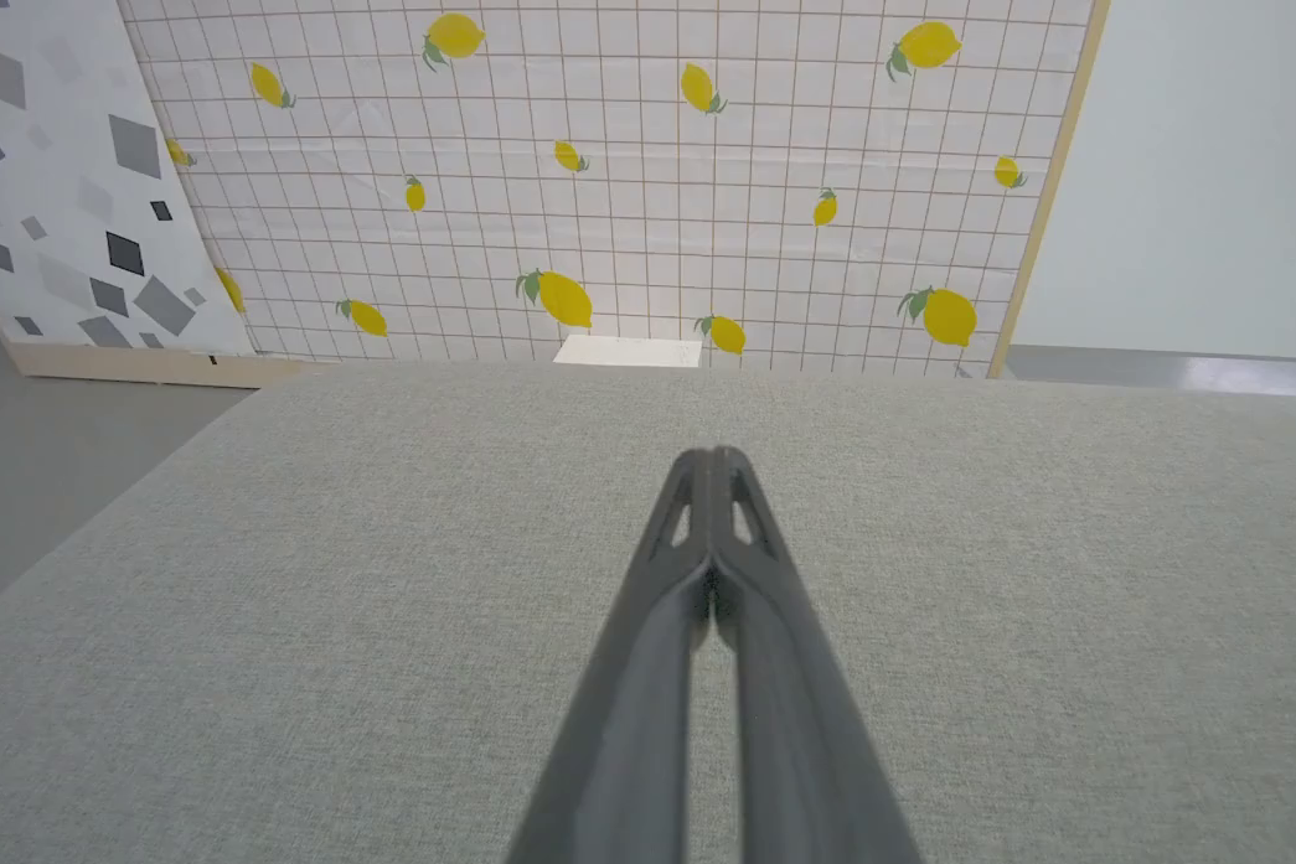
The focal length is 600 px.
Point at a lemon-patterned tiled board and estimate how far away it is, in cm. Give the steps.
Location: (499, 175)
Edge pixels: (186, 188), (1043, 188)
Span in the image = 1043 - 186 = 857 px
Real span ≈ 125.4 cm
Depth = focal length · real span / span in the image = 600 · 125.4 / 857 = 87.8 cm
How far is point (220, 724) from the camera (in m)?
0.216
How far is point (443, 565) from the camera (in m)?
0.277
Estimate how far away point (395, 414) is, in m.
0.396
